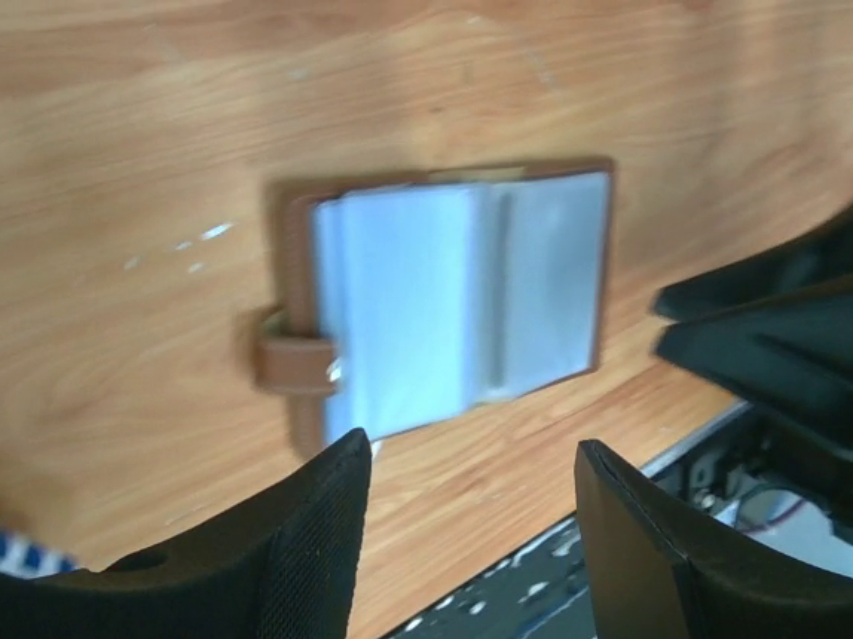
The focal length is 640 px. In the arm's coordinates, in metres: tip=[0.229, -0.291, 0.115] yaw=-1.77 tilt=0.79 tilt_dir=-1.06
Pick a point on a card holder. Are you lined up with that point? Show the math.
Card holder: pixel (443, 263)
Spot straight below the gripper: (309, 330)
Gap right in the image ≈ 0.054 m
Gap up in the image ≈ 0.016 m
Image right, in the arm's axes = (cos(yaw), sin(yaw)) = (cos(-1.77), sin(-1.77)) = (-0.198, -0.980)
Image up, in the arm's axes = (-sin(yaw), cos(yaw)) = (0.980, -0.198)
Move = gap right × image right + gap up × image up = 0.054 × (-0.198, -0.980) + 0.016 × (0.980, -0.198) = (0.005, -0.056) m
New position = tip + move = (0.229, -0.291) + (0.005, -0.056) = (0.234, -0.347) m
Length of the move = √(0.005² + (-0.056)²) = 0.056 m
Lined up (within 0.02 m)? 0.056 ≥ 0.02, so no
